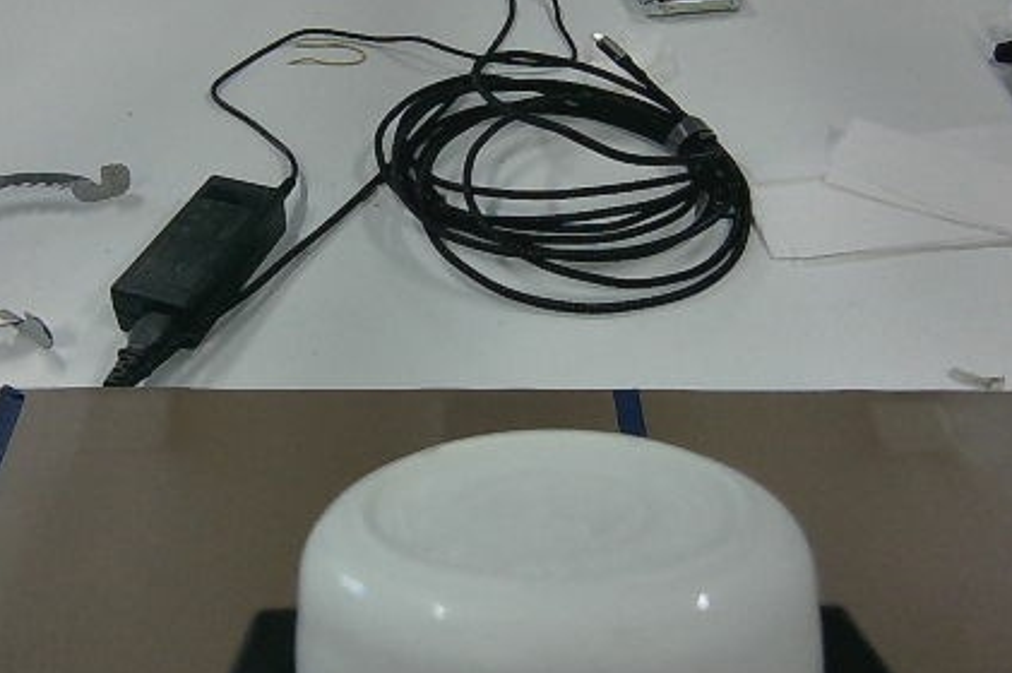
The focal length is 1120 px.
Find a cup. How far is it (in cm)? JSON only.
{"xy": [563, 630], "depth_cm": 10.3}
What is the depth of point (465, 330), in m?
0.577
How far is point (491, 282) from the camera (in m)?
0.599
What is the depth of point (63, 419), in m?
0.425
